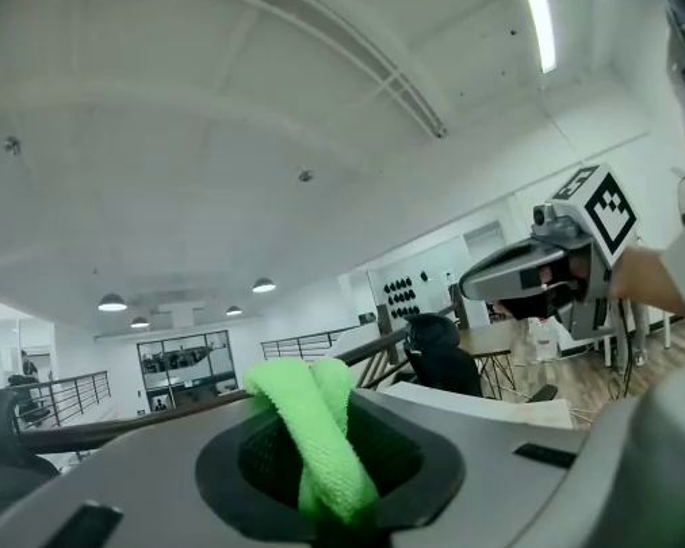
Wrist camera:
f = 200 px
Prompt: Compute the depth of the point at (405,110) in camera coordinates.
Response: 2.51 m.

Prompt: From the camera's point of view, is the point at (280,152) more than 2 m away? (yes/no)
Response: Yes.

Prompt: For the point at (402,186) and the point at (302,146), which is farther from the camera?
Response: The point at (402,186).

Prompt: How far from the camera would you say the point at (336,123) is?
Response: 2.49 m.

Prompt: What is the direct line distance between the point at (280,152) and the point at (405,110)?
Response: 1.90 m.

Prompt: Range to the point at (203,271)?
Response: 4.63 m.

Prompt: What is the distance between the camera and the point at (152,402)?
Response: 4.33 m.

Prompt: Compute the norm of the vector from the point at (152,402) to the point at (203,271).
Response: 5.05 m.

